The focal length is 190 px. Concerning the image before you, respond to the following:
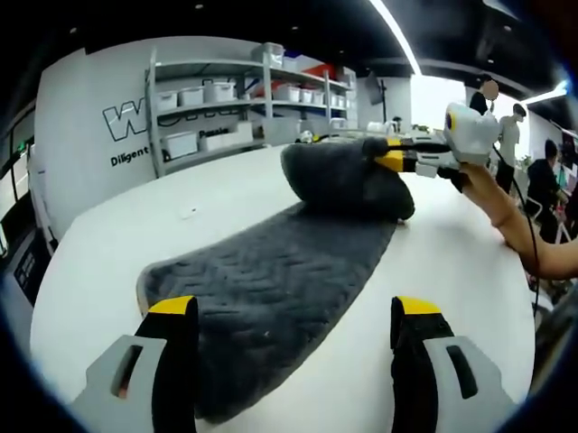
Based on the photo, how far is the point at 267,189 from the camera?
434 mm

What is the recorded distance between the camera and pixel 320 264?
0.198 m

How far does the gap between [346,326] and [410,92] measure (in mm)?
6479

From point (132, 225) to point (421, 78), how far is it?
6.660m

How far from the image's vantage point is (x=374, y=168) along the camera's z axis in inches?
10.13

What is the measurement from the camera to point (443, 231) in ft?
0.771

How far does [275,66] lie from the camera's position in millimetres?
2150

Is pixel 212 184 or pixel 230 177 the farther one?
pixel 230 177

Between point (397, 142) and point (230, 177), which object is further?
point (230, 177)

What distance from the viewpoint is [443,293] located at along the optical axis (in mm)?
140

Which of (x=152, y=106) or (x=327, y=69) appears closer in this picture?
(x=152, y=106)

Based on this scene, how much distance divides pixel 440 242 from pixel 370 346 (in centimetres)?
19.2

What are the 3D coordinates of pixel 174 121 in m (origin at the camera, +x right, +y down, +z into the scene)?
(-1.537, -1.233, 1.921)

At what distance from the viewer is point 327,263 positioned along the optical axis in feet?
0.652

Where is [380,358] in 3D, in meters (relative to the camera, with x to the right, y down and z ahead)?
(0.065, 0.106, 0.102)

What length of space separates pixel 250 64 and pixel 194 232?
100.88 inches

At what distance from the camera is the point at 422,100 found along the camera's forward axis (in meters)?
3.904

